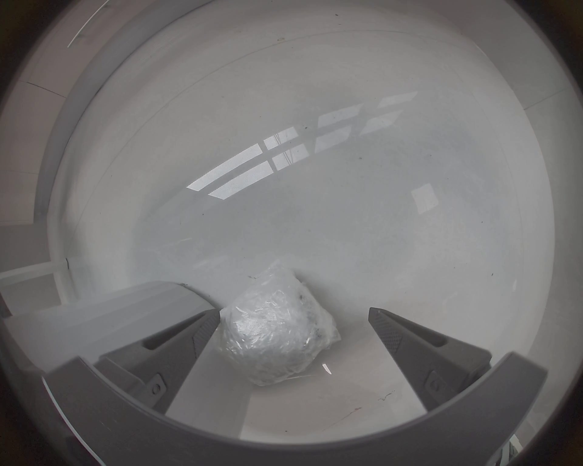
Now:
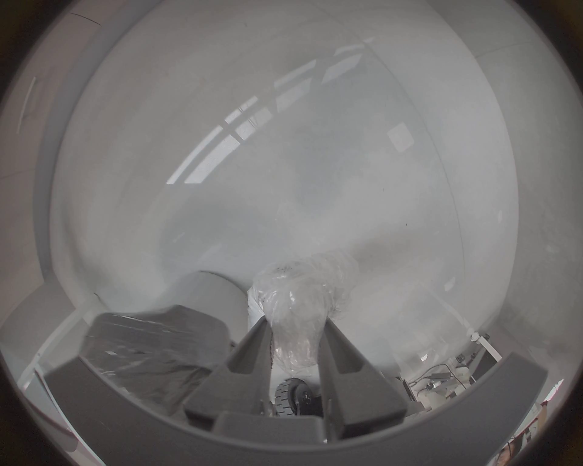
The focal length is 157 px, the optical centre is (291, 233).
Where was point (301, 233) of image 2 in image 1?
[384, 255]
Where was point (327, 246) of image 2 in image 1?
[415, 288]
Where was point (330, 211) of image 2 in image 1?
[431, 228]
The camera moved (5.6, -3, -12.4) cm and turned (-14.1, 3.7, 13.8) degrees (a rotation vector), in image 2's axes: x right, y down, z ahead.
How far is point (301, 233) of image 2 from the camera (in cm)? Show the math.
In image 1: (384, 255)
Lens distortion: too large to triangulate
Depth ≈ 25.2 cm
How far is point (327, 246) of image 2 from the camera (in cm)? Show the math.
In image 1: (415, 288)
Lens distortion: too large to triangulate
Depth ≈ 26.1 cm
